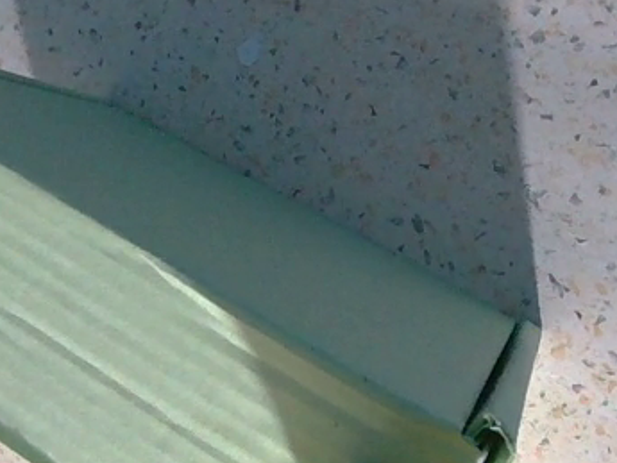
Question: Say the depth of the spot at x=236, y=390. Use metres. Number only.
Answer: 0.100

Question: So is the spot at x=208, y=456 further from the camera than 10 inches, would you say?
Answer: No

